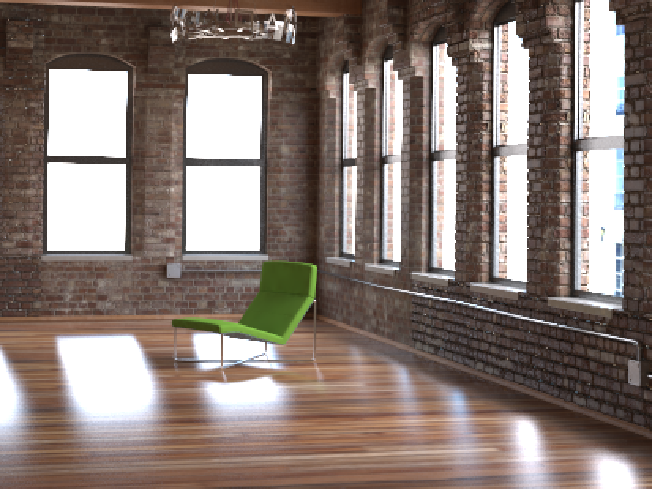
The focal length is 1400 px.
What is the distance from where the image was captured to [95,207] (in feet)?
49.4

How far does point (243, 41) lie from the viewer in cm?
932

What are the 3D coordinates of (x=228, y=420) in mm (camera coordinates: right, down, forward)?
(-582, 1044, 8399)

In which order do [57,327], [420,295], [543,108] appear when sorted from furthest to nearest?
1. [57,327]
2. [420,295]
3. [543,108]

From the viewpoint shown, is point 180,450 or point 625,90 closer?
point 180,450

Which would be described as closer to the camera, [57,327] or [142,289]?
[57,327]

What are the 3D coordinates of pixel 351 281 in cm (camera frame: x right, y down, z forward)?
(26, 37, 1409)

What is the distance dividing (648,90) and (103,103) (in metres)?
8.31

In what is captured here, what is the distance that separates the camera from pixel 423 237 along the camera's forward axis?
12.2 metres

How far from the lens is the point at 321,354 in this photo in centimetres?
1193

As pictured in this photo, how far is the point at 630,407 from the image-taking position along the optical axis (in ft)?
26.8

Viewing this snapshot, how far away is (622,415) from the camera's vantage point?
8274mm

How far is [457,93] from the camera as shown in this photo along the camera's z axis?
11.1m

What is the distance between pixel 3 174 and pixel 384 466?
28.4ft

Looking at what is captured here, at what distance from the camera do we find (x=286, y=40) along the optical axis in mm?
8746

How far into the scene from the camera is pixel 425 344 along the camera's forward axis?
11800mm

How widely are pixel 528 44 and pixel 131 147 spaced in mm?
6525

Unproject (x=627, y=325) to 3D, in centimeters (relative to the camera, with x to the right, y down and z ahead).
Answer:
(177, 47, 822)

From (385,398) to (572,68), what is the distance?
2.53 m

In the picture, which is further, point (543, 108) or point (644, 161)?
point (543, 108)

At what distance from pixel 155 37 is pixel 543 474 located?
9.06 metres

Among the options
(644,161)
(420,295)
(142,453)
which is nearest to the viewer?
(142,453)

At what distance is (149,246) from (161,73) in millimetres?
1869
